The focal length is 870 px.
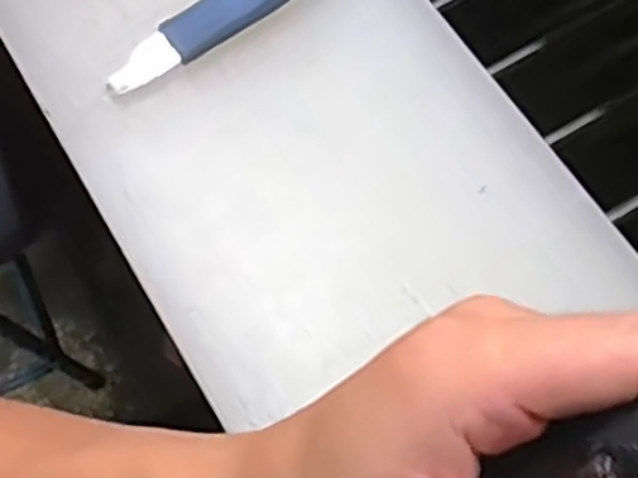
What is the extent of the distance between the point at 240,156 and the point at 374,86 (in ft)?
0.313

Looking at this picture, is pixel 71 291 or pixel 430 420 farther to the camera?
pixel 71 291

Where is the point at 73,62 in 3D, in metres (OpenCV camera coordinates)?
(-0.146, -0.105, 0.511)

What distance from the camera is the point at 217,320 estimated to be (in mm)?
468

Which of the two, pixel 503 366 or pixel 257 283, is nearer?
pixel 503 366

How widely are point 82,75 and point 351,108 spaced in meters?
0.162

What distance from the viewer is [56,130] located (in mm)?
499

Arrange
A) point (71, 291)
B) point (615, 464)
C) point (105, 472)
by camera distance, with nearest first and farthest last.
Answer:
point (615, 464), point (105, 472), point (71, 291)

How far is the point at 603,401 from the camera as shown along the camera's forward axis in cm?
18.8

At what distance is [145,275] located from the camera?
473mm

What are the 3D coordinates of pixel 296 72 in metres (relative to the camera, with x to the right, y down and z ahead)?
(-0.014, -0.102, 0.529)

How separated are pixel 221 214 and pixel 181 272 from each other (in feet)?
0.139

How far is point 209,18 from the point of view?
20.51 inches

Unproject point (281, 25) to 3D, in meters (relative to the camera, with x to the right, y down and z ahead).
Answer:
(-0.024, -0.133, 0.538)

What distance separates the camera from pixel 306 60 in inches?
20.93

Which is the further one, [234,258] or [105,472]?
[234,258]

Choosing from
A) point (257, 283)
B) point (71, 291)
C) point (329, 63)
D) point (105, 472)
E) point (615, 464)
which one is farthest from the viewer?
point (71, 291)

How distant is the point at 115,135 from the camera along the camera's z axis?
50.4cm

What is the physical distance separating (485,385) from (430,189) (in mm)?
324

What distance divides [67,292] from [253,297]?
78.2 cm

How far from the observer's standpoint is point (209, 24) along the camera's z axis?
0.521 metres

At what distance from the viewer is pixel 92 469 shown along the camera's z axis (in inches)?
11.62

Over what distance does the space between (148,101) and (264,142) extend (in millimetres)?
74
